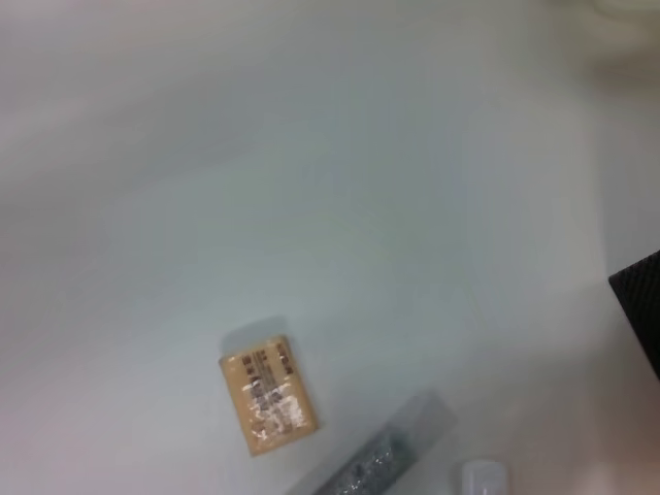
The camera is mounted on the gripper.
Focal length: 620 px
the eraser width estimate (inches): 1
